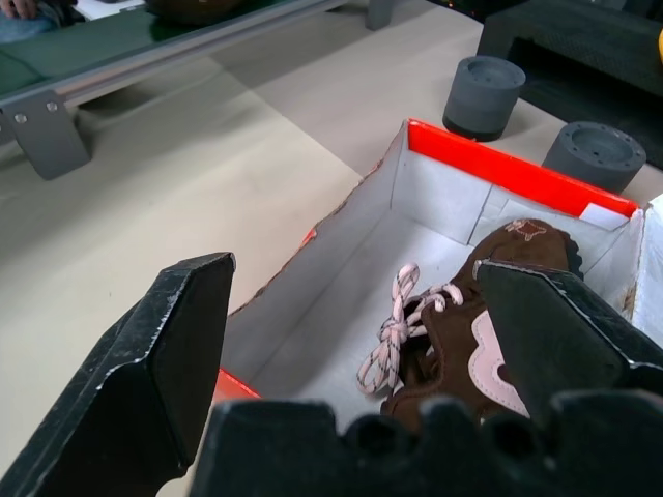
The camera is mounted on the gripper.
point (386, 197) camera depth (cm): 31
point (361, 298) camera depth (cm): 27
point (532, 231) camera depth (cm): 24
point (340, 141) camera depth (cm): 41
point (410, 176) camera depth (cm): 30
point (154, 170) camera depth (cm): 37
